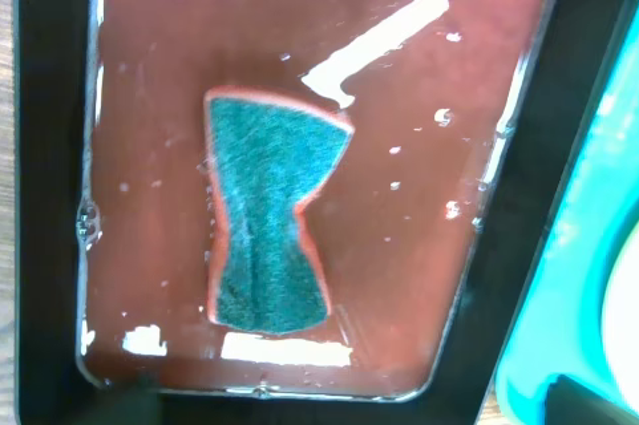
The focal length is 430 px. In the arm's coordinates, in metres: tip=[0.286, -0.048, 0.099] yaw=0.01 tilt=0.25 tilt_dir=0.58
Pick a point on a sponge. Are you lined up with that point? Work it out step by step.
Sponge: at (278, 141)
Where the gripper would land: (304, 258)
Error right in the image ≈ -0.009 m
Error up in the image ≈ 0.046 m
Image right, in the arm's axes = (cos(yaw), sin(yaw)) = (cos(0.01), sin(0.01)) = (1.000, 0.010)
Image up, in the arm's axes = (-sin(yaw), cos(yaw)) = (-0.010, 1.000)
Move = error right · image right + error up · image up = -0.009 · (1.000, 0.010) + 0.046 · (-0.010, 1.000) = (-0.009, 0.046) m
Target = tip + move = (0.286, -0.048) + (-0.009, 0.046) = (0.277, -0.002) m
Distance to move = √((-0.009)² + 0.046²) = 0.047 m
Lined up (within 0.02 m)? 0.047 ≥ 0.02, so no
